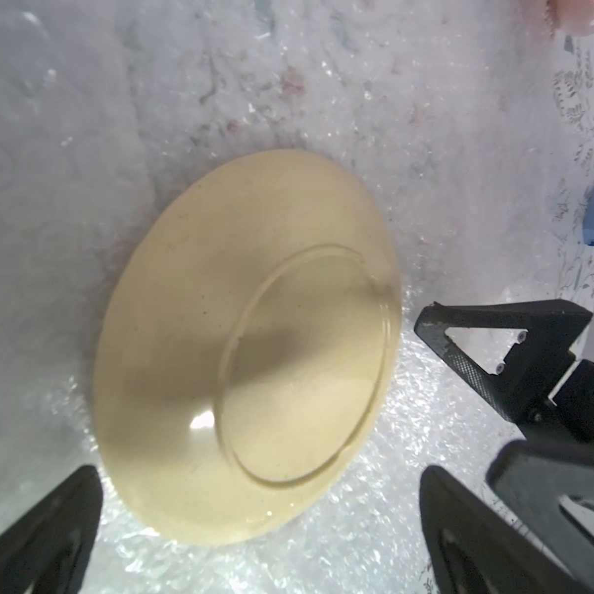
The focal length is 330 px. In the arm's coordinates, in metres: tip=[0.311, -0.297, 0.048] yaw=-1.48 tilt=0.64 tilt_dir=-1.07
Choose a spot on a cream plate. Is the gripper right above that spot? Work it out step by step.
Cream plate: at (246, 351)
Going straight down, the gripper lands at: (231, 438)
Gap right in the image ~ 0.007 m
Gap up in the image ~ 0.028 m
Image right, in the arm's axes = (cos(yaw), sin(yaw)) = (cos(-1.48), sin(-1.48)) = (0.091, -0.996)
Image up, in the arm's axes = (-sin(yaw), cos(yaw)) = (0.996, 0.091)
Move = gap right * image right + gap up * image up = 0.007 * (0.091, -0.996) + 0.028 * (0.996, 0.091) = (0.029, -0.004) m
Goal = tip + move = (0.311, -0.297) + (0.029, -0.004) = (0.340, -0.301) m
Distance to move = sqrt(0.029**2 + (-0.004)**2) = 0.029 m
Lined up (within 0.02 m)? 0.029 >= 0.02, so no
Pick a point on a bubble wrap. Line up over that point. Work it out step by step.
Bubble wrap: at (19, 124)
Going straight down, the gripper lands at: (231, 438)
Gap right in the image ~ -0.047 m
Gap up in the image ~ 0.090 m
Image right, in the arm's axes = (cos(yaw), sin(yaw)) = (cos(-1.48), sin(-1.48)) = (0.091, -0.996)
Image up, in the arm's axes = (-sin(yaw), cos(yaw)) = (0.996, 0.091)
Move = gap right * image right + gap up * image up = -0.047 * (0.091, -0.996) + 0.090 * (0.996, 0.091) = (0.085, 0.055) m
Goal = tip + move = (0.311, -0.297) + (0.085, 0.055) = (0.396, -0.242) m
Distance to move = sqrt(0.085**2 + 0.055**2) = 0.101 m
Lined up before moving (within 0.02 m)? 0.101 >= 0.02, so no
